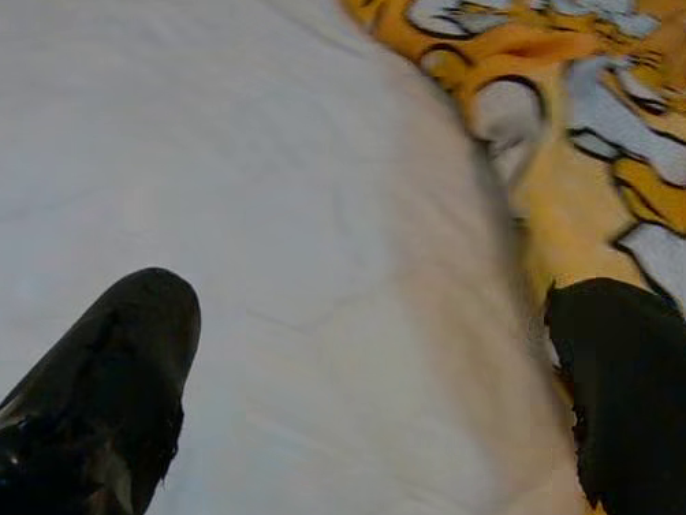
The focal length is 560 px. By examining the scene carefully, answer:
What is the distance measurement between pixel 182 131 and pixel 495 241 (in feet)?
0.742

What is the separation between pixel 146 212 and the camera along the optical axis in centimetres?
32.3

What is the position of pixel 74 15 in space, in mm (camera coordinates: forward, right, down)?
(505, -250, -225)

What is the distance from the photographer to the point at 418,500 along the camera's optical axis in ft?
0.752

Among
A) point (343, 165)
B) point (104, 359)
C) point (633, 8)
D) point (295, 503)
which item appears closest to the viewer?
point (104, 359)

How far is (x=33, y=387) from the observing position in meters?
0.065

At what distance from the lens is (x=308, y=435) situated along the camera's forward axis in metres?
0.241

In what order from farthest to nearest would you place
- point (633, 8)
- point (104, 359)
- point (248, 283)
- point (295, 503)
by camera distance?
point (633, 8) → point (248, 283) → point (295, 503) → point (104, 359)

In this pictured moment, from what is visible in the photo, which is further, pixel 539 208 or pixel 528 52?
pixel 528 52

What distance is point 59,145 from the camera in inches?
14.08

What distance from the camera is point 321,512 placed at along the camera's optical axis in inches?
8.80

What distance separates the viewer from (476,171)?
0.400 meters

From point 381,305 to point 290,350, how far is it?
2.24 inches

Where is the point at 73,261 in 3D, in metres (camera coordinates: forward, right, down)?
(0.288, -0.142, 0.002)

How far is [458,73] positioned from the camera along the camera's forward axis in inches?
17.83

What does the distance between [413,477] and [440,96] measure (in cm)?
34.4

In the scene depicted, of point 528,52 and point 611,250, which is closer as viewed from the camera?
point 611,250

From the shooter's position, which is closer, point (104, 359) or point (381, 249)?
point (104, 359)

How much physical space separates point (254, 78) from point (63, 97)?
0.148 metres

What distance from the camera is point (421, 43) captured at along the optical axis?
494mm

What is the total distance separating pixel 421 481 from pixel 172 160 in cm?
25.0

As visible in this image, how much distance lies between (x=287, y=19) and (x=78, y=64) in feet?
0.724

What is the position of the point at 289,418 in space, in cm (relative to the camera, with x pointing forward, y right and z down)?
(24.4, -2.4, 7.0)
